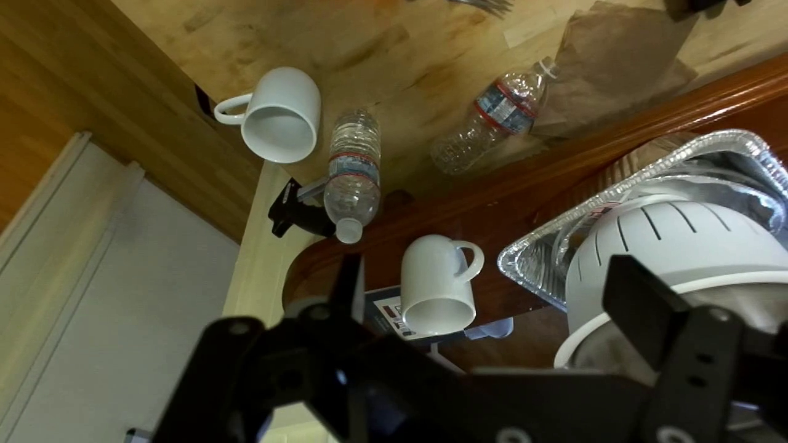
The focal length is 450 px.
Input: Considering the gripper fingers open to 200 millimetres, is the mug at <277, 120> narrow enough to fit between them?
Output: Yep.
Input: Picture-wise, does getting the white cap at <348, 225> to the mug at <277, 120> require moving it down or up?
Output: Up.
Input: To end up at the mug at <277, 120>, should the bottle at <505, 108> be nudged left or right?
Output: Left.
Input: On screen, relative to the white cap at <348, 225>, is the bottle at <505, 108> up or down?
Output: Up.
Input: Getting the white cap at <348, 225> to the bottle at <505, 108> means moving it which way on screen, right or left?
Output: Right.
